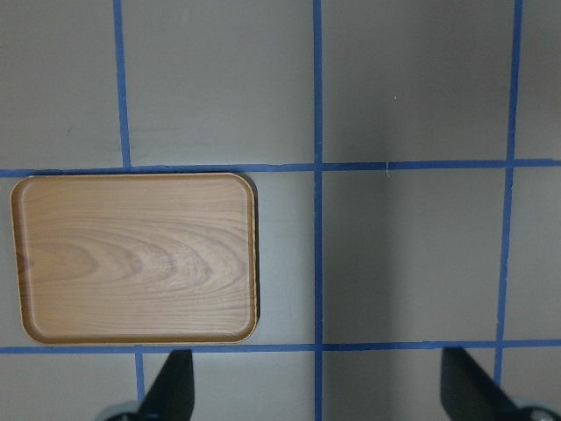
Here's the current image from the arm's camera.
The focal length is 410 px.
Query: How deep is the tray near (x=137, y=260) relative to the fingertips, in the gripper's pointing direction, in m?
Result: 0.37
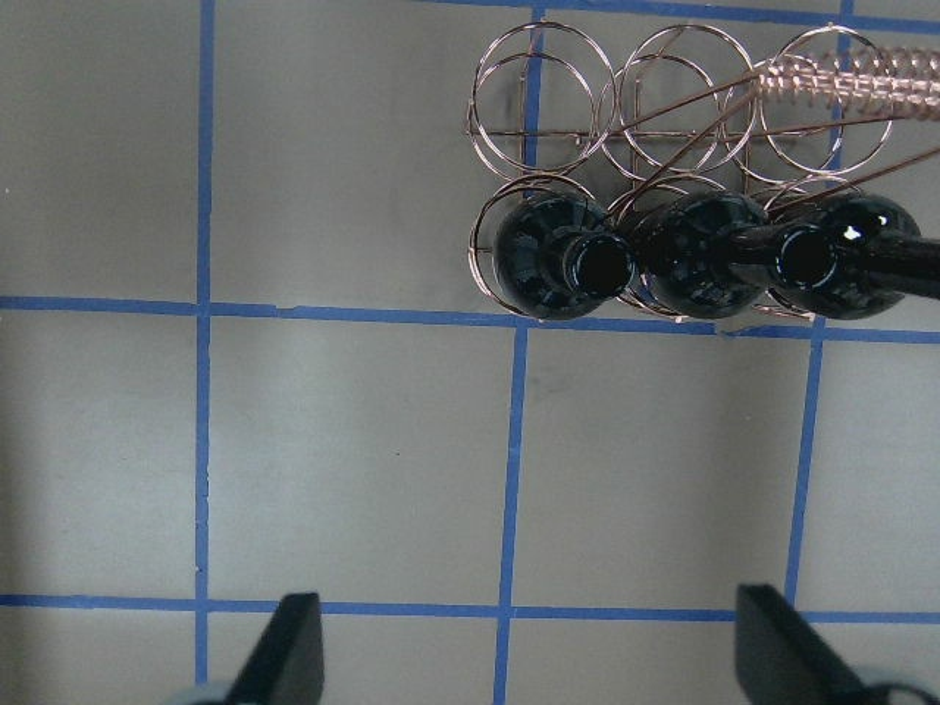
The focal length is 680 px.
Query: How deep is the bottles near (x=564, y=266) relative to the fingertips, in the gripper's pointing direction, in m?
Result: 0.13
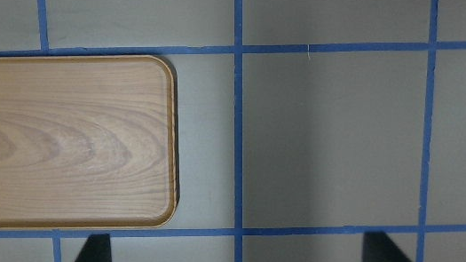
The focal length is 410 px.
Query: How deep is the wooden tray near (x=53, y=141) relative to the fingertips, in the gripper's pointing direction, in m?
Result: 0.37
